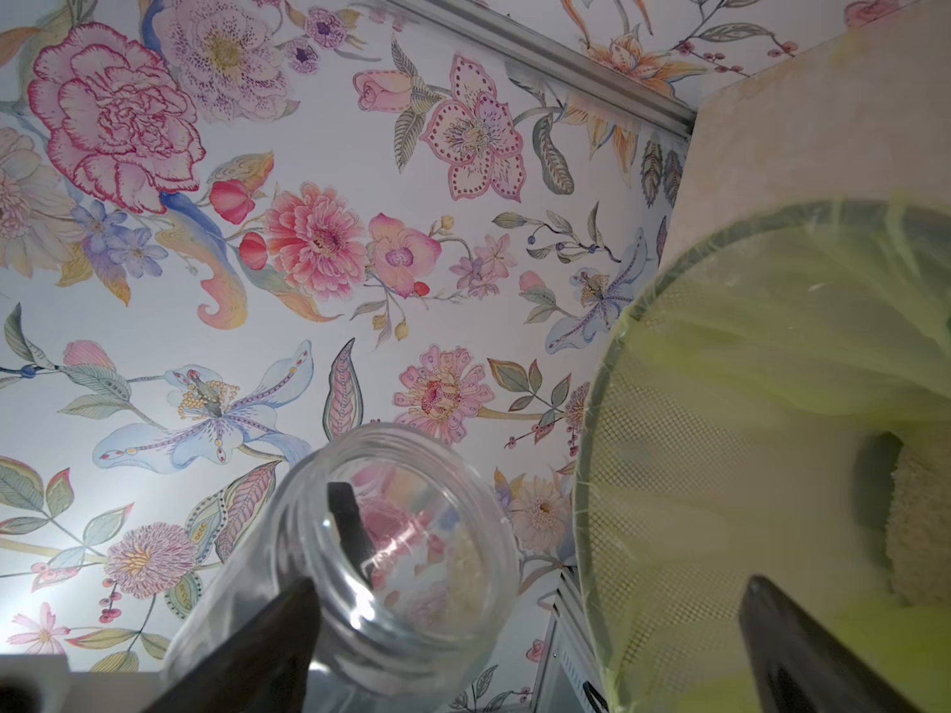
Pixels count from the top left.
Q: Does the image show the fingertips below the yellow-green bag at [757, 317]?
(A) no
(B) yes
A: B
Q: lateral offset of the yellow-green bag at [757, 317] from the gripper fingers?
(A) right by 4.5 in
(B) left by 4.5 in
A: A
